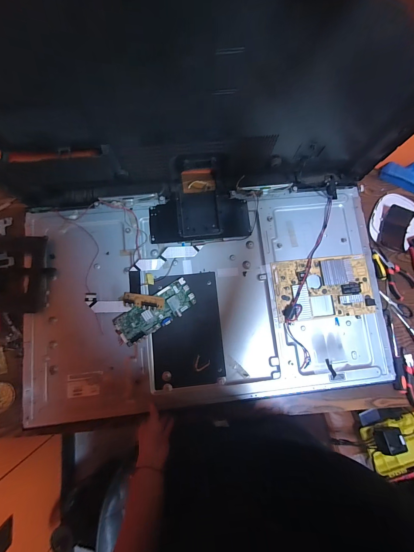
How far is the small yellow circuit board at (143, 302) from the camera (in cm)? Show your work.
Endpoints: (121, 298), (164, 303)
Actual size ≈ 11.5 cm
Size in the image = sqrt((164 - 121)^2 + (303 - 298)^2) = 43 px
Focal length ≈ 260 px
Distance = focal length * actual size / size in the image = 260 * 11.5 / 43 = 69.5 cm
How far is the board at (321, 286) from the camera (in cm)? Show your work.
Endpoints: (273, 293), (370, 283)
Actual size ≈ 27.1 cm
Size in the image = sqrt((370 - 273)^2 + (293 - 283)^2) = 98 px
Distance = focal length * actual size / size in the image = 260 * 27.1 / 98 = 71.9 cm
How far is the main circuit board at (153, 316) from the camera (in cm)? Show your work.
Endpoints: (118, 335), (190, 289)
Actual size ≈ 22.5 cm
Size in the image = sqrt((190 - 118)^2 + (335 - 289)^2) = 85 px
Distance = focal length * actual size / size in the image = 260 * 22.5 / 85 = 68.8 cm
